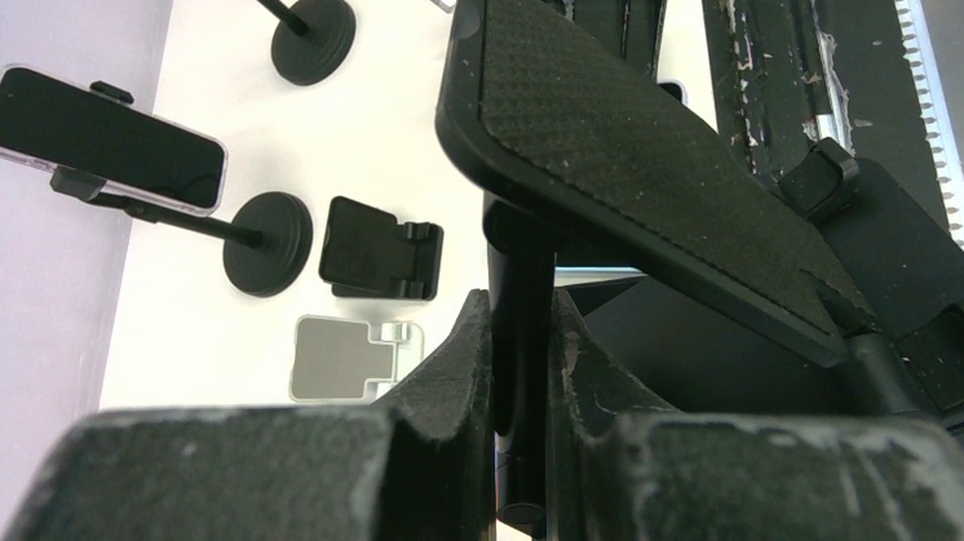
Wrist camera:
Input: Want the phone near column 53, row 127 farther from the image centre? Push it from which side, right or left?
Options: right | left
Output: right
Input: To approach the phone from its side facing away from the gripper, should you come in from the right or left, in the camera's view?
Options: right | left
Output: left
